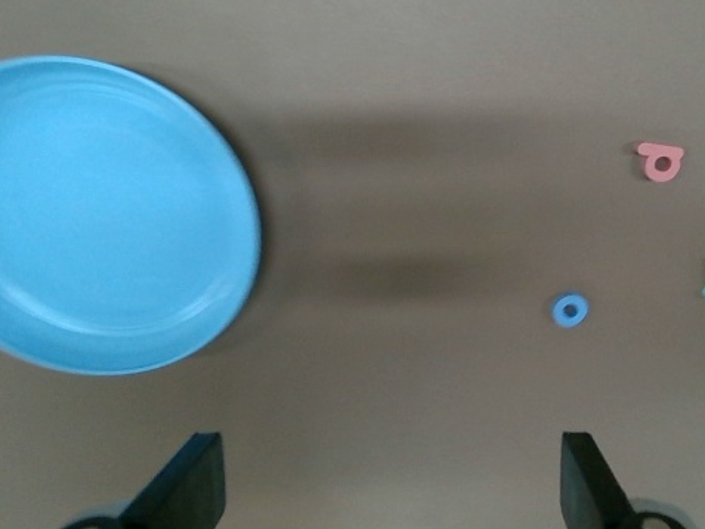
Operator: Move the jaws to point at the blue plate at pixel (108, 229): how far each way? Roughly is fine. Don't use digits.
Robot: Left by eight inches; up by two inches.
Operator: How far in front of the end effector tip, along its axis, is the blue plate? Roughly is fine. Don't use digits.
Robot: Eight inches.
